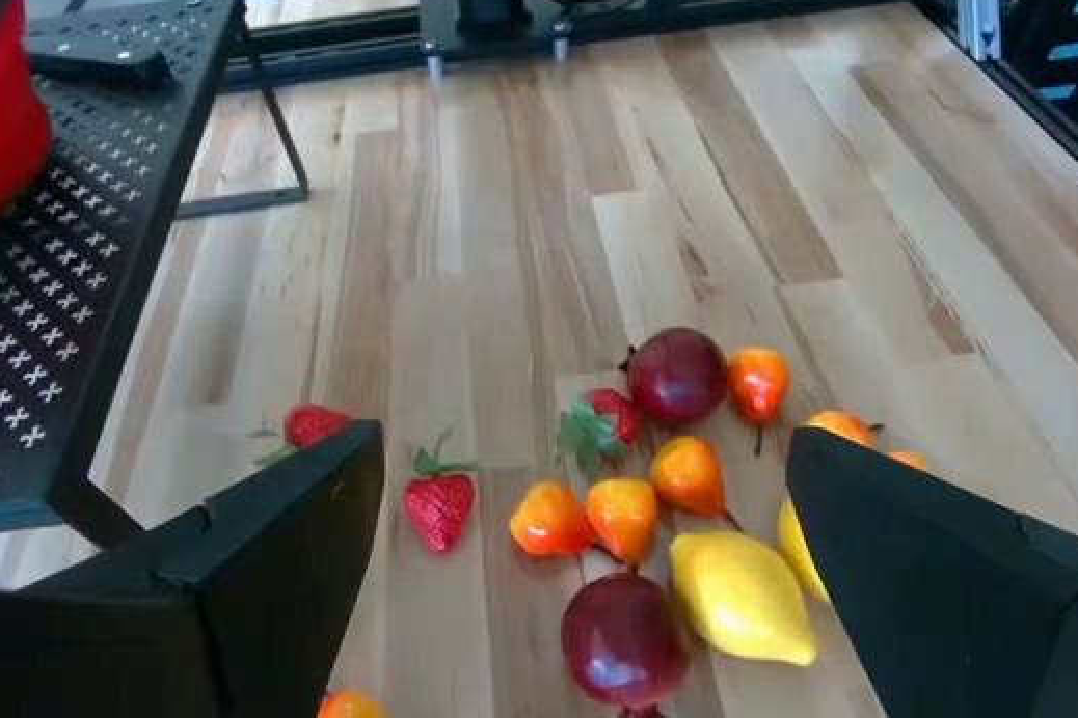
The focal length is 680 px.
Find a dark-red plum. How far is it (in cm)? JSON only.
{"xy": [622, 636], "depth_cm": 24.5}
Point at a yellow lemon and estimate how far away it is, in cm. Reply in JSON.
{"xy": [738, 598], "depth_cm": 25.4}
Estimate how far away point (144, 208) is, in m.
0.265
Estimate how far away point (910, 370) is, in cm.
36.0
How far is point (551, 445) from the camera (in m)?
0.347
